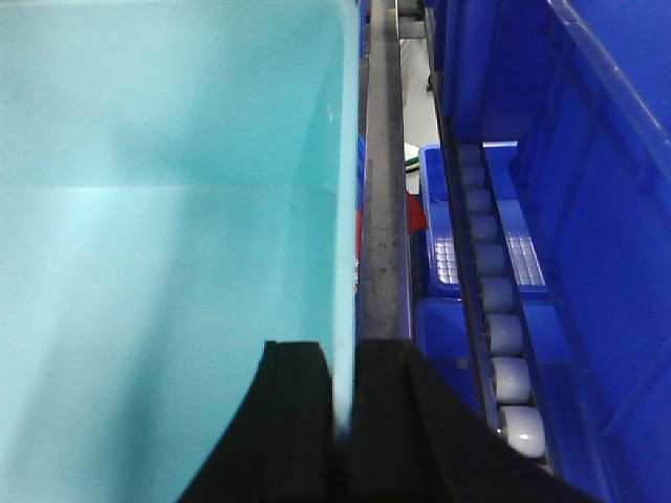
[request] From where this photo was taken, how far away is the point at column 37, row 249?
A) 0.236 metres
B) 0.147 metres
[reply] A
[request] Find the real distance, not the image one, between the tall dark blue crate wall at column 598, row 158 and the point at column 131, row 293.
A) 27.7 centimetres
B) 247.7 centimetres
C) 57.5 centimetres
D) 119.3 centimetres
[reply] A
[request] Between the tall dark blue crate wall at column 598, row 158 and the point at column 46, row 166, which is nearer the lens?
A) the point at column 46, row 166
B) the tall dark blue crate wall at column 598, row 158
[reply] A
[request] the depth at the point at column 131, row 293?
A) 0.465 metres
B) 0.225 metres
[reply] B
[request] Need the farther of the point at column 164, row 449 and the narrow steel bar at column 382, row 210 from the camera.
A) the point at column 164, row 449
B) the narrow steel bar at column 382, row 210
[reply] B
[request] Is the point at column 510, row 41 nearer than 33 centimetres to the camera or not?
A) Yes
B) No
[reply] B
